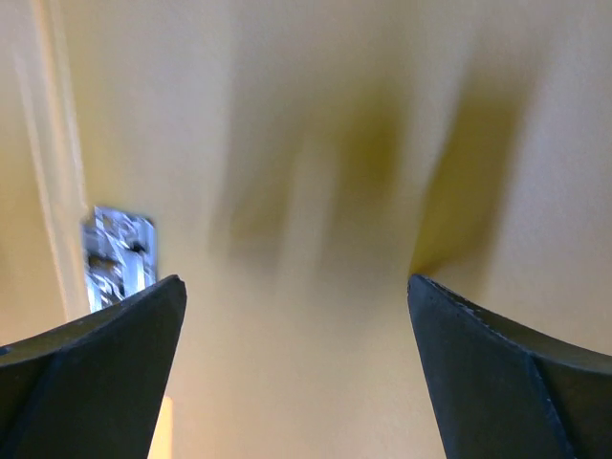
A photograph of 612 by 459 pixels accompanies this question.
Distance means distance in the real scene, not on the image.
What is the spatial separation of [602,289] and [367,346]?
0.092 m

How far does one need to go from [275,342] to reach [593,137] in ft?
0.483

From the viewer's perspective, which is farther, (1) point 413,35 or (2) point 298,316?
(2) point 298,316

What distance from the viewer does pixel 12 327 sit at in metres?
0.221

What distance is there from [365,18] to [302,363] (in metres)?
0.147

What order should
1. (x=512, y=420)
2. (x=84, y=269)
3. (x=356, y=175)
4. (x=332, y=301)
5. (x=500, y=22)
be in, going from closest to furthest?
(x=512, y=420) < (x=500, y=22) < (x=356, y=175) < (x=332, y=301) < (x=84, y=269)

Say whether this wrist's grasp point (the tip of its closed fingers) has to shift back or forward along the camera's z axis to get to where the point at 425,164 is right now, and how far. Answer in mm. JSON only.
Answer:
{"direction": "back", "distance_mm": 20}

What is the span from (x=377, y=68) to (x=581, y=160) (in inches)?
2.81

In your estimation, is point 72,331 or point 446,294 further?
point 446,294

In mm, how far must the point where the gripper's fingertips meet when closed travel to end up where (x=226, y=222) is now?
39

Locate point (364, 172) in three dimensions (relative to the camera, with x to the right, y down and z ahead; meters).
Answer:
(0.021, -0.022, 0.135)

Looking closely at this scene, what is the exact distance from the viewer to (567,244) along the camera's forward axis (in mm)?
130

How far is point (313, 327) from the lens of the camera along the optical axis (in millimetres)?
171

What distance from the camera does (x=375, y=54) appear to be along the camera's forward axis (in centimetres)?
11.8

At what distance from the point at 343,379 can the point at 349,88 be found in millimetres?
131

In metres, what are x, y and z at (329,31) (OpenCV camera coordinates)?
(0.007, -0.064, 0.118)

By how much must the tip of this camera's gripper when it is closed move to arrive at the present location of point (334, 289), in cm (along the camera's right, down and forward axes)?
(1.6, 0.4, 1.0)

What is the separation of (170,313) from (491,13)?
13.8 cm

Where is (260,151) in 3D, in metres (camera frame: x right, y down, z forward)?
(-0.017, -0.030, 0.140)

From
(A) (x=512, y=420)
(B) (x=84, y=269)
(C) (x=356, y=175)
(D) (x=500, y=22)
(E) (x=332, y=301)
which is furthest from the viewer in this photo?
(B) (x=84, y=269)

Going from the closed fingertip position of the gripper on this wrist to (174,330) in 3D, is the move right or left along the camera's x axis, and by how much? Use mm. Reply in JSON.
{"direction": "left", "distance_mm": 44}

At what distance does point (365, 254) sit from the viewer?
5.86 inches

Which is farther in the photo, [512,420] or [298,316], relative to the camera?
[298,316]

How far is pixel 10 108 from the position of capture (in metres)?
0.156

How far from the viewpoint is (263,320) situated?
0.575 ft

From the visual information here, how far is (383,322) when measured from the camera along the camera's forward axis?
6.34 inches

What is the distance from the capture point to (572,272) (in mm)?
134
